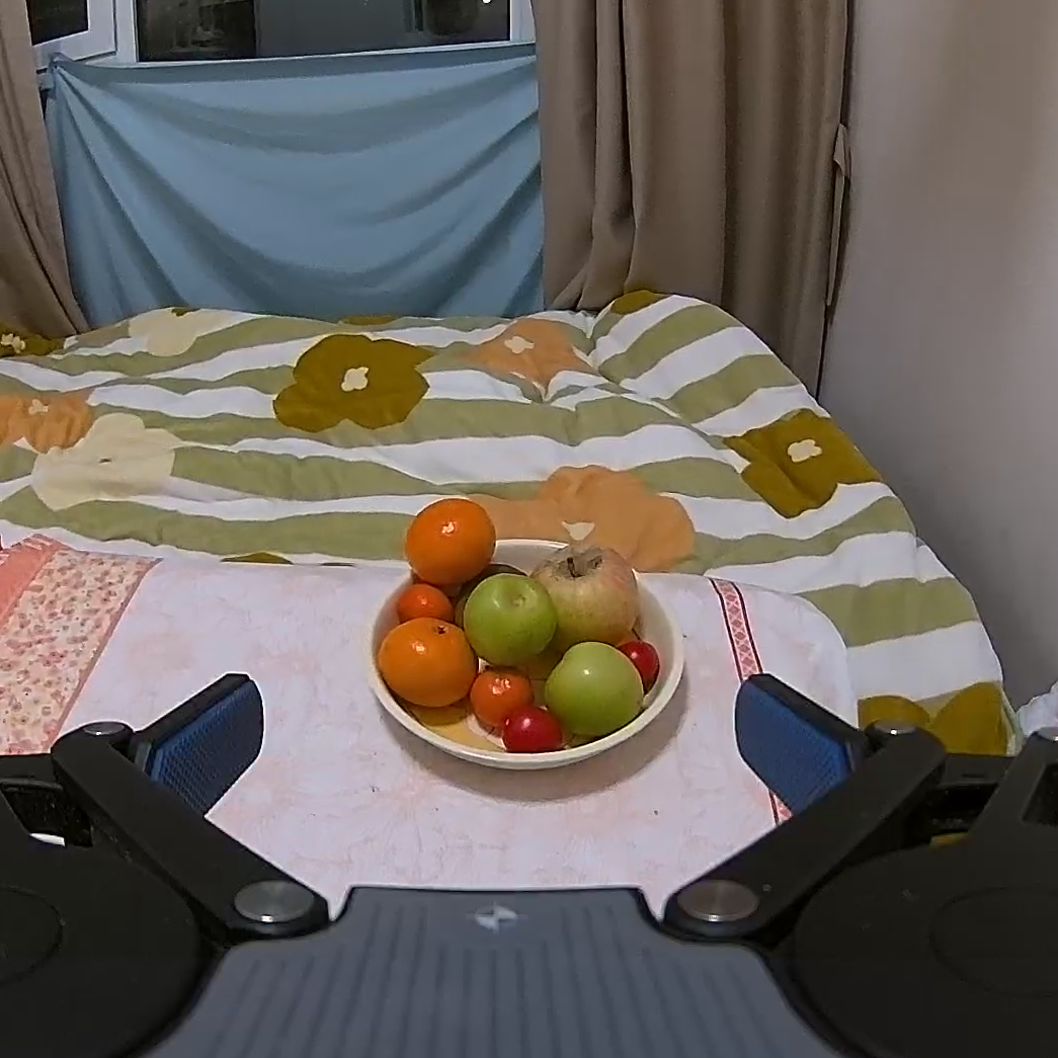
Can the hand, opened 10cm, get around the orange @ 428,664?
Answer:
Yes
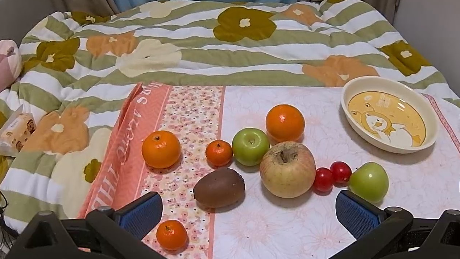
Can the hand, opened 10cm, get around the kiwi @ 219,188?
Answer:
Yes
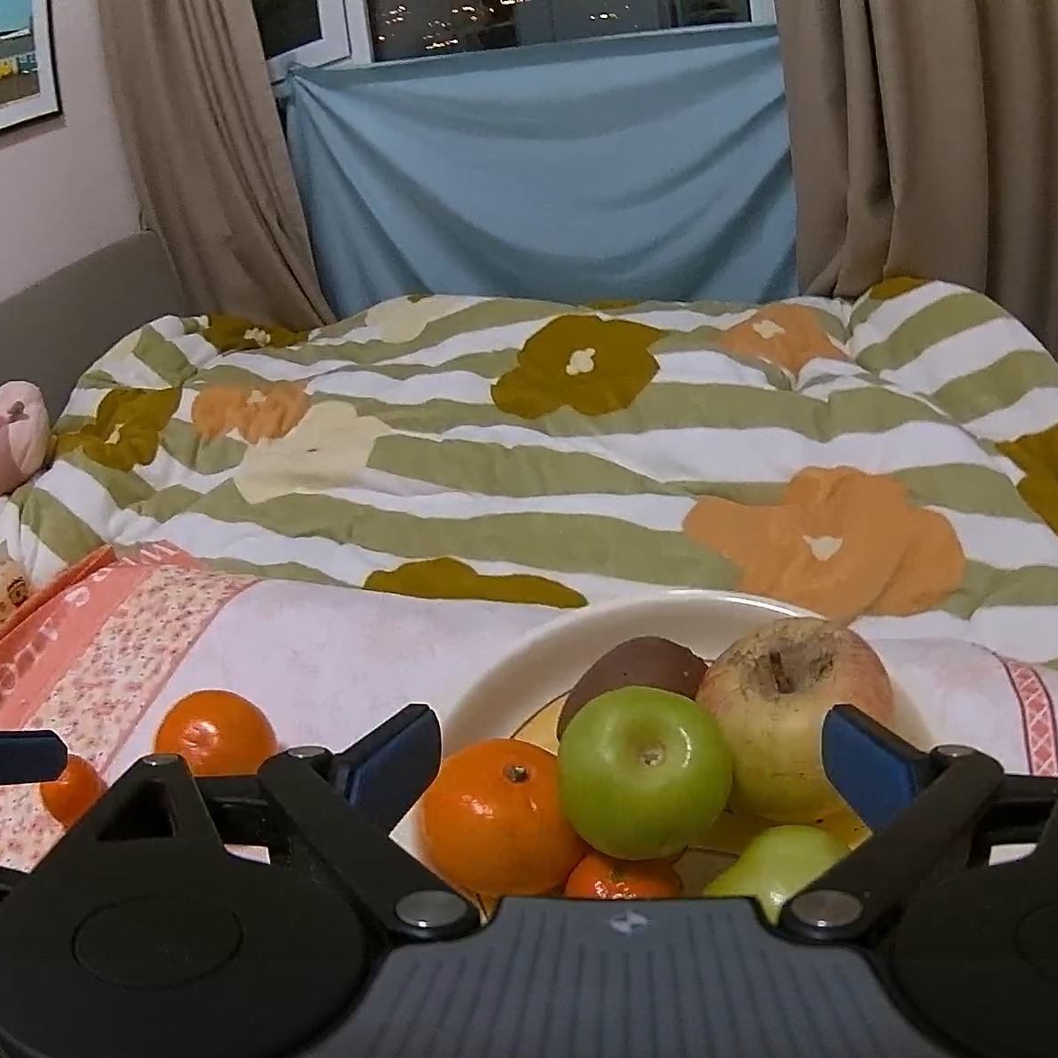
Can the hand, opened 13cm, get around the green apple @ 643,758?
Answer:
Yes
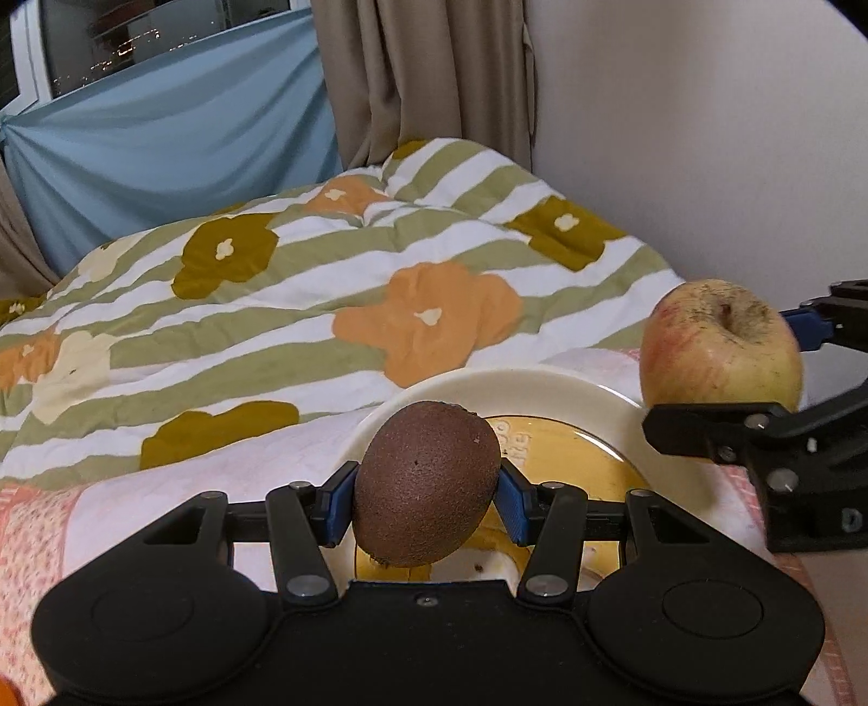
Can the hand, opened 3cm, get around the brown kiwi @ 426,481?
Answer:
No
